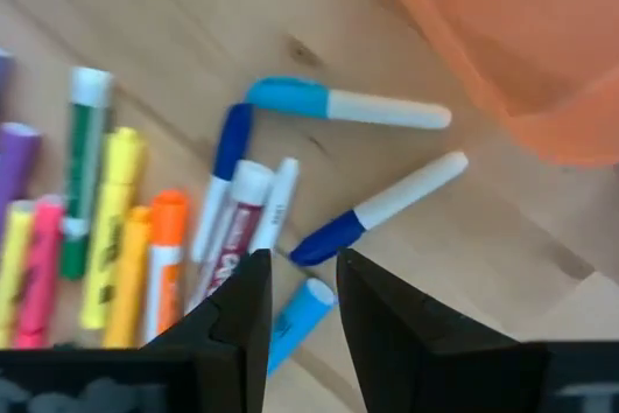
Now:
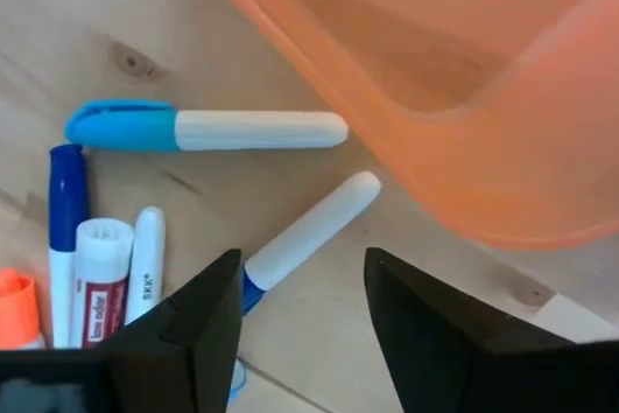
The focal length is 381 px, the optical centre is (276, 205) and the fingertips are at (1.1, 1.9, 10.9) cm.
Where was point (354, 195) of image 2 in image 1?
[447, 167]
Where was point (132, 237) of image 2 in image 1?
[272, 177]
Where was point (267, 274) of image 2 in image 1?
[369, 217]
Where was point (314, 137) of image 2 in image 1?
[426, 121]
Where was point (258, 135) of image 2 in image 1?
[386, 114]
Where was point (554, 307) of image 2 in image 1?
[591, 282]
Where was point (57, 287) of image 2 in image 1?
[210, 205]
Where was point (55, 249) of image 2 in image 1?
[217, 175]
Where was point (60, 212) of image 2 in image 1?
[225, 150]
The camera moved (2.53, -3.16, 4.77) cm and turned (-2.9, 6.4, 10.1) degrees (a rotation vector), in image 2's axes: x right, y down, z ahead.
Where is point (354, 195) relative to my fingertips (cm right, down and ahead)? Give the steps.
Match in image 1: (447, 167)
Lens distortion: small
With the camera's turn undone = (447, 167) rotated by (2.9, -6.4, -10.1) degrees = (389, 125)
Shift in y = 125 - 195 = -70 px
Pixels from centre = 125 - 205 = -80 px
Depth = (focal length * move down - pixels from centre * move ahead) / shift = (381 * (-3.16) - (-80) * 4.77) / (-70) = (-1203.96 - (-381.6)) / (-70) = -822.36 / (-70) = 11.7 cm
Right of the camera = (x - centre x) * depth / focal length = (354 - 276) * 11.7 / 381 = 2.4 cm
Down from the camera = (y - centre y) * depth / focal length = (195 - 205) * 11.7 / 381 = -0.3 cm
From the fingertips = (right, down, depth) - fingertips = (2.4, -0.3, 11.7) - (1.1, 1.9, 10.9) = (1.3, -2.2, 0.8) cm
Is that point where the fingertips would close? maybe
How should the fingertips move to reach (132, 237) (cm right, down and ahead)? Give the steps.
Match in image 1: (272, 177)
Lens distortion: small
With the camera's turn undone = (272, 177) rotated by (2.9, -6.4, -10.1) degrees = (223, 162)
Shift in x = 223 - 132 = 91 px
Pixels from centre = 223 - 276 = -53 px
Depth = (focal length * move right - pixels from centre * move ahead) / shift = (381 * 2.53 - (-53) * 4.77) / 91 = (963.93 - (-252.81)) / 91 = 1216.74 / 91 = 13.4 cm
Right of the camera = (x - centre x) * depth / focal length = (132 - 276) * 13.4 / 381 = -5.1 cm
Down from the camera = (y - centre y) * depth / focal length = (237 - 205) * 13.4 / 381 = 1.1 cm
From the fingertips = (right, down, depth) - fingertips = (-5.1, 1.1, 13.4) - (1.1, 1.9, 10.9) = (-6.2, -0.8, 2.5) cm
Is that point where the fingertips would close? no
